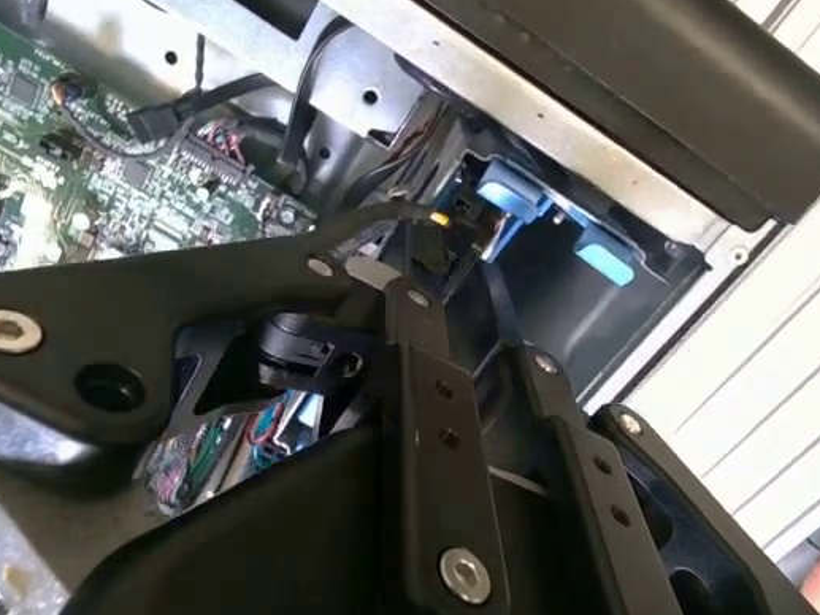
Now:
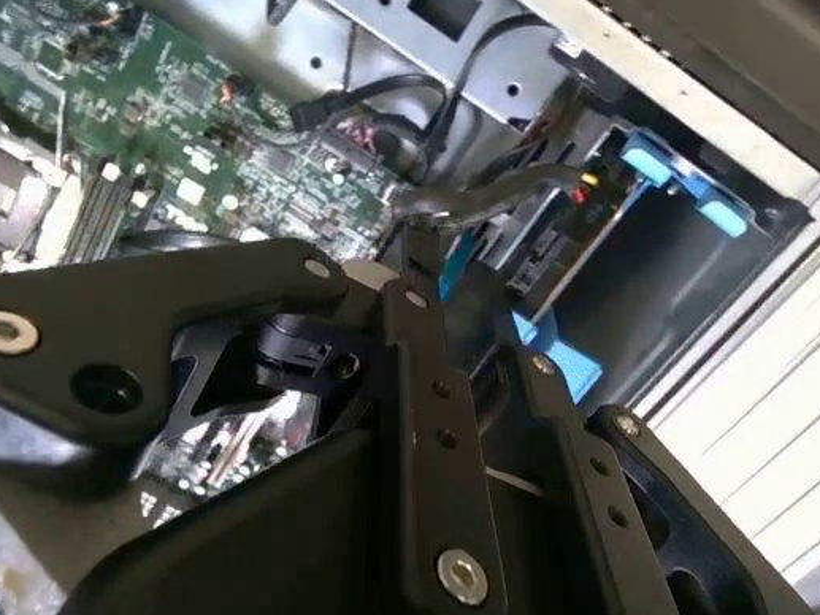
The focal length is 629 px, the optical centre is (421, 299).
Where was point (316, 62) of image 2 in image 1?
[171, 57]
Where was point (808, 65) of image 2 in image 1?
[694, 80]
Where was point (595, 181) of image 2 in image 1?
[446, 222]
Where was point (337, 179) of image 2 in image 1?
[202, 193]
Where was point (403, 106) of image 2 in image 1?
[275, 107]
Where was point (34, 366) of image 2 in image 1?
on the gripper
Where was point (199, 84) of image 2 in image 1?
[30, 84]
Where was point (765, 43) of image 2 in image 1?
[639, 52]
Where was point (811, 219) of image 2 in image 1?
[707, 267]
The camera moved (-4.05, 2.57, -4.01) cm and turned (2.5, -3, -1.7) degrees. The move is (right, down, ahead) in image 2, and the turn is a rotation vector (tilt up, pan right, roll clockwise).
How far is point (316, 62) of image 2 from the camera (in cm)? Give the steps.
In image 1: (171, 57)
Lens distortion: small
With the camera's turn undone = (171, 57) rotated by (-2.5, 3, 1.7) degrees = (219, 86)
Disparity in x = 219 - 316 = -97 px
Pixels from centre = 219 - 421 = -202 px
Depth = (focal length * move right - pixels from centre * move ahead) / disparity = (629 * (-4.05) - (-202) * (-4.01)) / (-97) = (-2547.45 - 810.02) / (-97) = -3357.47 / (-97) = 34.6 cm
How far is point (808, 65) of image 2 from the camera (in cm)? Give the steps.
In image 1: (694, 80)
Lens distortion: small
With the camera's turn undone = (694, 80) rotated by (-2.5, 3, 1.7) degrees = (736, 114)
Disparity in x = 736 - 808 = -72 px
Pixels from centre = 736 - 421 = 315 px
Depth = (focal length * move right - pixels from centre * move ahead) / disparity = (629 * (-4.05) - 315 * (-4.01)) / (-72) = (-2547.45 - (-1263.15)) / (-72) = -1284.3 / (-72) = 17.8 cm
